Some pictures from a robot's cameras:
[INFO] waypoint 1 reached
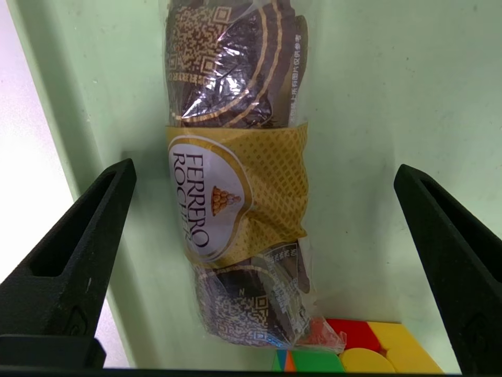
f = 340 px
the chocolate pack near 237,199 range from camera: 3.8 inches
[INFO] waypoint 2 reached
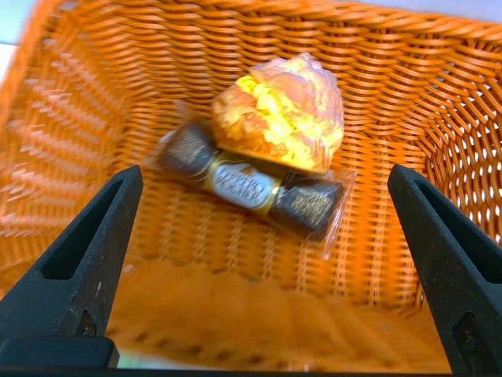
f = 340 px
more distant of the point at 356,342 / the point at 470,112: the point at 470,112
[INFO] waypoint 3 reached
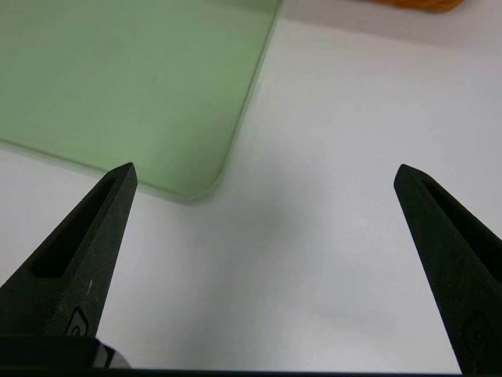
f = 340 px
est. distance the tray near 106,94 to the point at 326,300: 11.9 inches
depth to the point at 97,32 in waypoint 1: 4.4 inches
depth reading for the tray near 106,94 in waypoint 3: 14.1 inches
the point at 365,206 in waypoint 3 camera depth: 12.2 inches
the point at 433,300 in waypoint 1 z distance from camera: 6.1 inches
